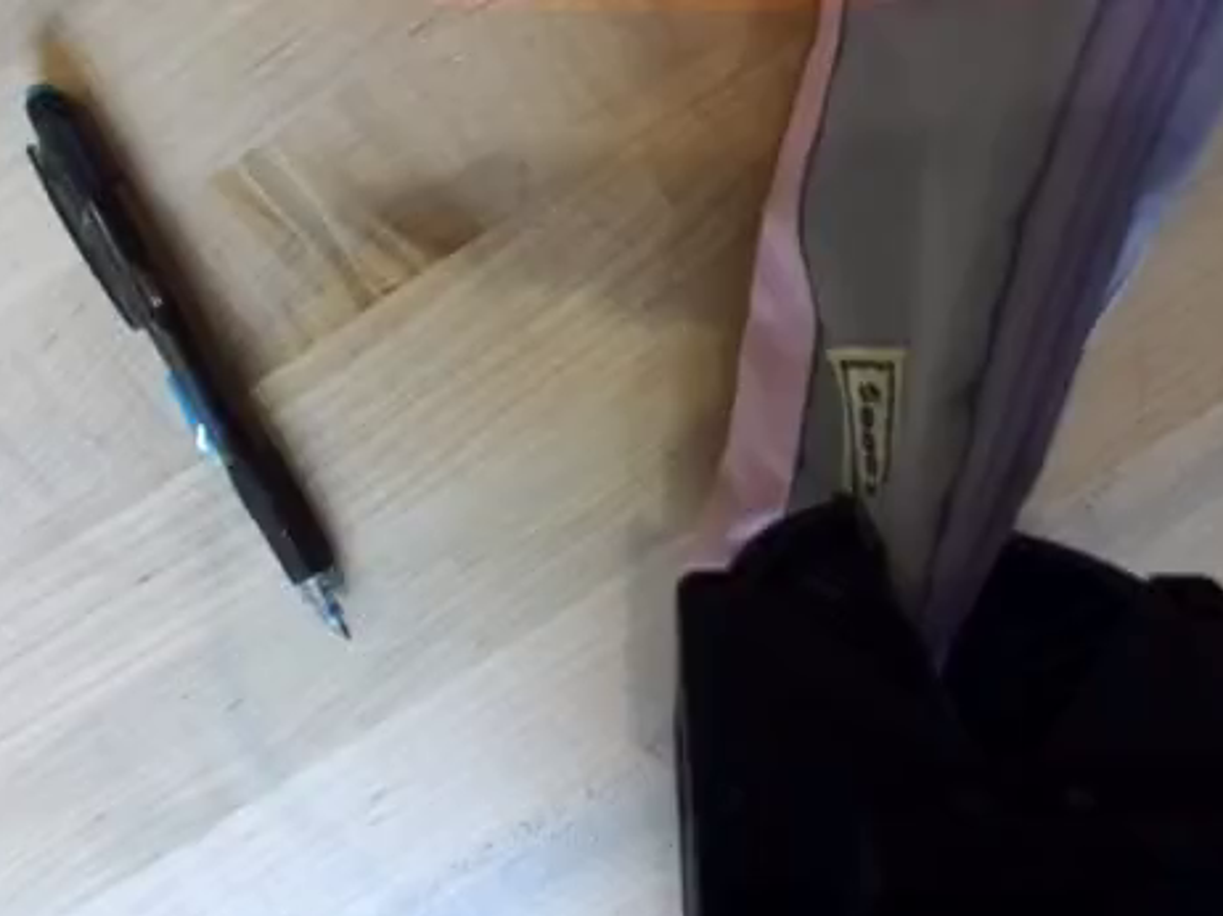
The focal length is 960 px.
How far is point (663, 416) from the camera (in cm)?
24.9
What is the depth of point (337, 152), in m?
0.236
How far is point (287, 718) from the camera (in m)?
0.259
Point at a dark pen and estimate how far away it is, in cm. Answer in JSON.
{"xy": [75, 168], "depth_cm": 22.6}
